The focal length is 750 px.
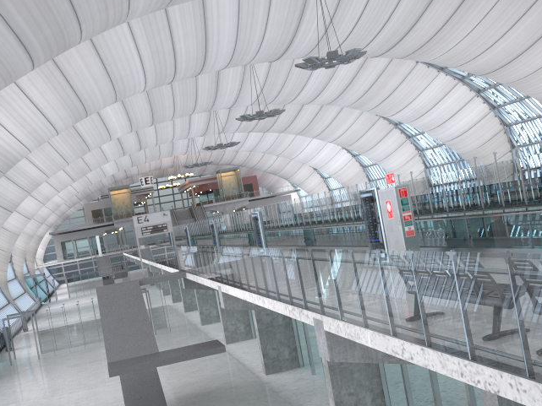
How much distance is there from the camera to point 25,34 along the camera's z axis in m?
26.0

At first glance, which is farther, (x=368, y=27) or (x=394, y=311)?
(x=368, y=27)

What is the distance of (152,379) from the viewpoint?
92.0 ft

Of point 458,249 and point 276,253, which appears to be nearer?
point 276,253

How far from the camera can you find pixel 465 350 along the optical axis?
7.17 metres

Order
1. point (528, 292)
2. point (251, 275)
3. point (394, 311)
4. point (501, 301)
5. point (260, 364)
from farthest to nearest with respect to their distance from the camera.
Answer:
point (260, 364), point (251, 275), point (394, 311), point (501, 301), point (528, 292)

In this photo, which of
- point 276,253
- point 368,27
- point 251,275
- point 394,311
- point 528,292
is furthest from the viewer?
point 368,27

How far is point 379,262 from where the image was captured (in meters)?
8.98

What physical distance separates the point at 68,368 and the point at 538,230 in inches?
1349

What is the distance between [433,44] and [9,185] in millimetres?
34258

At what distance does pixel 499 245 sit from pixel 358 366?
836 cm

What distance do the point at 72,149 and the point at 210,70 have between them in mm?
17844

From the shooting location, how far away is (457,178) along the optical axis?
1986 centimetres

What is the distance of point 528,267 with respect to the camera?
588 centimetres

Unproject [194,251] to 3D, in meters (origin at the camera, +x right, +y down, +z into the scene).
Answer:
(-2.67, 1.68, 26.01)

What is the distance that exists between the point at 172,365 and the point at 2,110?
1653 cm

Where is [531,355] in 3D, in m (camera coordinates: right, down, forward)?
(2.11, 1.24, 6.05)

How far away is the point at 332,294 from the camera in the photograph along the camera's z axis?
11.0 meters

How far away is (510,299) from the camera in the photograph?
622 centimetres

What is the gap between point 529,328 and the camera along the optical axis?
6006 millimetres

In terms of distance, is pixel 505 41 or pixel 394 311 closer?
pixel 394 311

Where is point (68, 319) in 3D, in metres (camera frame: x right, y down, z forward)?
(-13.28, 7.64, 48.84)

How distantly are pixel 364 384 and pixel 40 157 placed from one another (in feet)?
144
